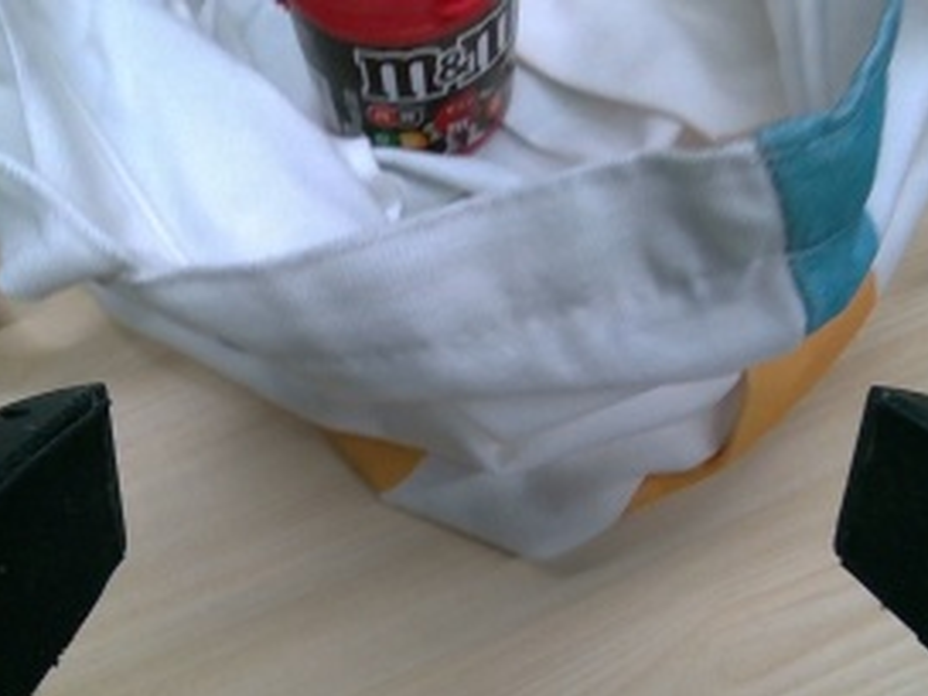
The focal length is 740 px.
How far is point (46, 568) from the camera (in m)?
0.08
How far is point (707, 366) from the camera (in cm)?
13.4
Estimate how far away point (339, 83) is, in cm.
20.5
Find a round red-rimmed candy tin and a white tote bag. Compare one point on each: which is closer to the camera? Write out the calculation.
Round red-rimmed candy tin: pixel (407, 59), depth ≈ 19.0 cm
White tote bag: pixel (544, 312), depth ≈ 13.1 cm
Depths: 13.1 < 19.0
Closer: white tote bag
